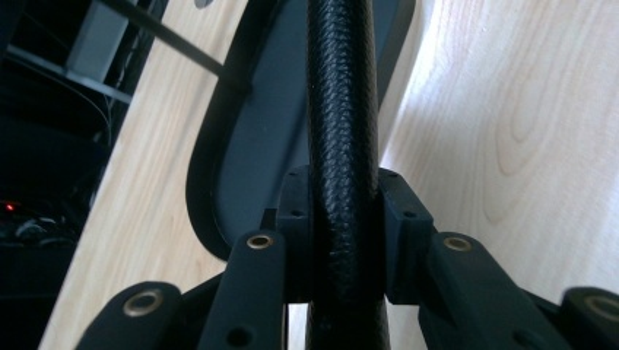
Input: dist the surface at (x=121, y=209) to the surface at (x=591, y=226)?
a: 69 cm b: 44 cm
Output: b
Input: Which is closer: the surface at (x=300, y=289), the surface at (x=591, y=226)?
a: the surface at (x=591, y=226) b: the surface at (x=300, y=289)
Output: b
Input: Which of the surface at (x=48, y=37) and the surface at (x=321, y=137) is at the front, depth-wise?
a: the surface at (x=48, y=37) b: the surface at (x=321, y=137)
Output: b
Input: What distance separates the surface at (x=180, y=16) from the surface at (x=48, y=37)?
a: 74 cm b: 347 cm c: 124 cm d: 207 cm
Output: c
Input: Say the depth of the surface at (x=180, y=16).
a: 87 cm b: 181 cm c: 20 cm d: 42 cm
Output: d
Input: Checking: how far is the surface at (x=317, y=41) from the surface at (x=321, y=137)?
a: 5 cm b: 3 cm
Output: b
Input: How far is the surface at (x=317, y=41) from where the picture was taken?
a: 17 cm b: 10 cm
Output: b
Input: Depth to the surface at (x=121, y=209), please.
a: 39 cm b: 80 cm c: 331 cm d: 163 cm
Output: a
